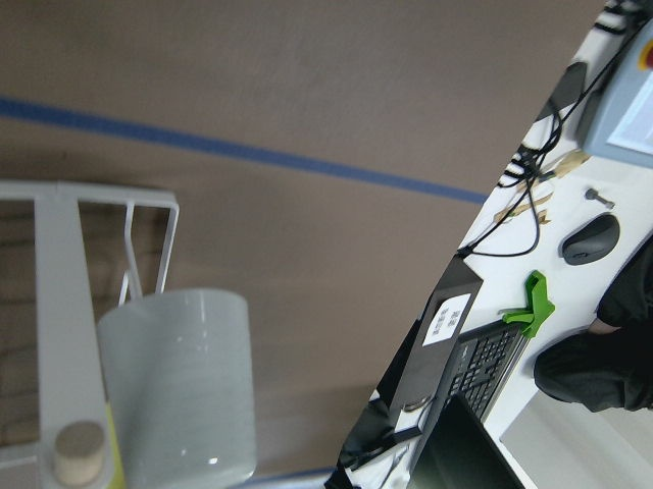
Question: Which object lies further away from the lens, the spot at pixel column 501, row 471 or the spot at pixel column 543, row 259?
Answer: the spot at pixel column 543, row 259

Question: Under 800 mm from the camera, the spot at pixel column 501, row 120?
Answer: yes

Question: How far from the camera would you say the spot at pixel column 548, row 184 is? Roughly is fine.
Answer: ~647 mm

